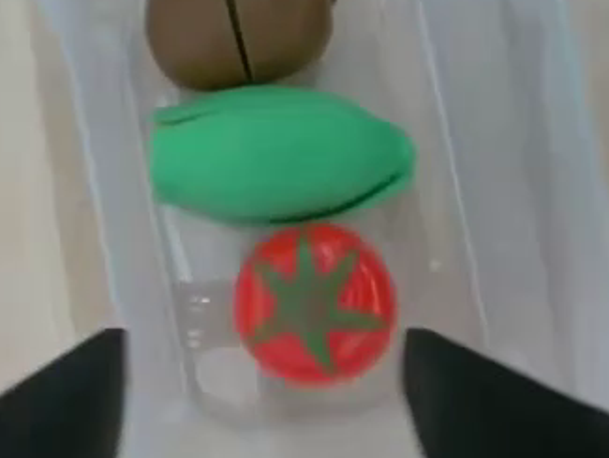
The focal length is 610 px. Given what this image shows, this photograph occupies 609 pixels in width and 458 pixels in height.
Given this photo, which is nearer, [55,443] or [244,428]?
[55,443]

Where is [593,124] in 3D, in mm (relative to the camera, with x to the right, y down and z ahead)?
(106, -39, 246)

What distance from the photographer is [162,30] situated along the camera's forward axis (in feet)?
0.66

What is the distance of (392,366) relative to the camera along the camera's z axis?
23.9cm

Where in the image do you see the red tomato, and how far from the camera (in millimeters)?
(313, 299), 199 millimeters

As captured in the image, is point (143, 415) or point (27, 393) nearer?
point (27, 393)

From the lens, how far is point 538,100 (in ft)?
0.81

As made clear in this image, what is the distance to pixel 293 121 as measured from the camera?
0.653 feet

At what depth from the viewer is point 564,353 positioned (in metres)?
0.24

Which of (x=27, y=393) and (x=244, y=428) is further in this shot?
(x=244, y=428)

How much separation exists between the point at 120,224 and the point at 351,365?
0.10m

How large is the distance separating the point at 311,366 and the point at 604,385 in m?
0.12

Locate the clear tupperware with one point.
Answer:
(175,290)

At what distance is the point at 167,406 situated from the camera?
23.3 centimetres

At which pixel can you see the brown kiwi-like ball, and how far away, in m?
[238,10], 0.196 m

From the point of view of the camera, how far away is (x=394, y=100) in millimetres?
243

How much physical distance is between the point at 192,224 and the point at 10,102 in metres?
0.09

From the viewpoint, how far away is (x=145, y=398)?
0.23 meters

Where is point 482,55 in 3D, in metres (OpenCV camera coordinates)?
(0.066, -0.066, 0.245)

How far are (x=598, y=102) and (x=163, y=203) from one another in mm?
169
